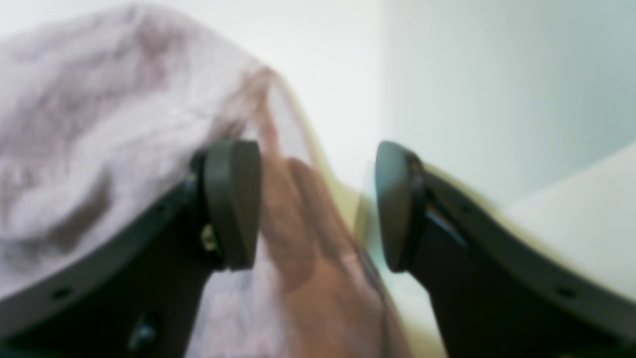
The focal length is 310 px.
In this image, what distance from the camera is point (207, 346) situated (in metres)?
0.107

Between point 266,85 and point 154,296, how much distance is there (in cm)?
9.2

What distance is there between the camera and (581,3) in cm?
12.3

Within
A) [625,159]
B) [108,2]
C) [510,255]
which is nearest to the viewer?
[510,255]

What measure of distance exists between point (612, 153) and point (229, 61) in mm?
155

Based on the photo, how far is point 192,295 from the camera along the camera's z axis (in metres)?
0.081

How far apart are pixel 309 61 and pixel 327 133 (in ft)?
0.106

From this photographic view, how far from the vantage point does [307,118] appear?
12.7 cm

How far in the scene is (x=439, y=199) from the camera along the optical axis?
3.08 inches

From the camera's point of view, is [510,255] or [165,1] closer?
[510,255]

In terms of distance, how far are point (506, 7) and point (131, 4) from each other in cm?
16.4

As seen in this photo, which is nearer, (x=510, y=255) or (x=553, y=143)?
(x=510, y=255)

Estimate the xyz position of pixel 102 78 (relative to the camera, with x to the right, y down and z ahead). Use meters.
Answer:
(-0.090, -0.042, 0.128)

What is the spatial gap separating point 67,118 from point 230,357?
0.116 meters

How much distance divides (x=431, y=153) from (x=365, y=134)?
2.7cm

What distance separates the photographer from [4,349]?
39mm

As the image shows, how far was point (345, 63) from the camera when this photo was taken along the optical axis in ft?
0.424

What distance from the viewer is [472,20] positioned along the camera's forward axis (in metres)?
0.127

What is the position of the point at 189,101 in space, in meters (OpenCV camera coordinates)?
(-0.052, -0.031, 0.125)

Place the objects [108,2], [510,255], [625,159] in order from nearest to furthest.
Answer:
[510,255] < [625,159] < [108,2]

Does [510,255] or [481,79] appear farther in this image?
[481,79]

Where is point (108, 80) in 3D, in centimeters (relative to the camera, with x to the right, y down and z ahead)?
(-8.7, -4.1, 12.8)

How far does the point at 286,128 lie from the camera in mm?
127
